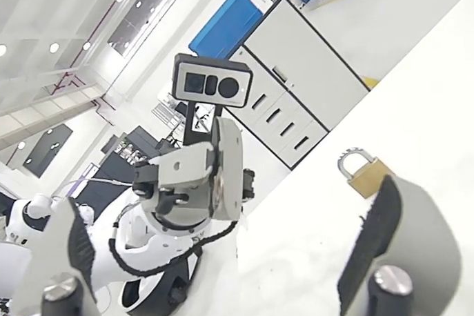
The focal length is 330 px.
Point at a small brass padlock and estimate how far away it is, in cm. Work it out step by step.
Position in the image: (367, 180)
Edge pixels: (350, 184), (373, 157)
Span in pixels = √((373 - 350)² + (184 - 157)²) = 35 px
Actual span ≈ 3.9 cm
Distance = focal length · actual span / span in pixels = 330 · 3.9 / 35 = 36.8 cm
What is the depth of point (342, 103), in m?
1.81
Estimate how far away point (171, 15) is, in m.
5.93
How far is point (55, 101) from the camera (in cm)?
608.2
